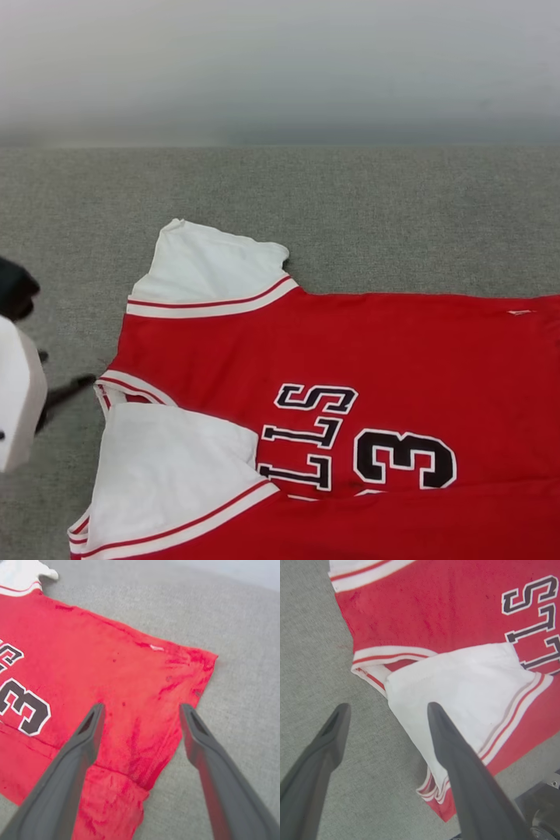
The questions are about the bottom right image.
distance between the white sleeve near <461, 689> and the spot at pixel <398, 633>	3.2 inches
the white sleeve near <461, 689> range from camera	7.5 inches
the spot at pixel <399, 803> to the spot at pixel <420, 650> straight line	6.1 inches
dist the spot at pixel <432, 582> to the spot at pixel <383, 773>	7.9 inches
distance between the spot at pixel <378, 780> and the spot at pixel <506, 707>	5.8 inches
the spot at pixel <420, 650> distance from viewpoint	7.4 inches
